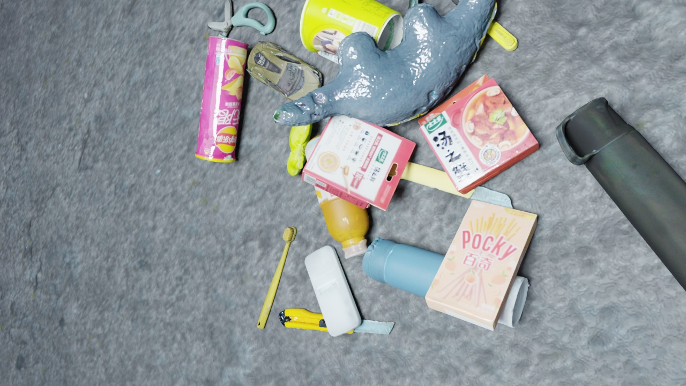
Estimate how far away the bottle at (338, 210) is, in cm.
74.2
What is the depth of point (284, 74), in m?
0.808
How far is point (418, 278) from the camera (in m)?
0.623
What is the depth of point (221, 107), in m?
0.835
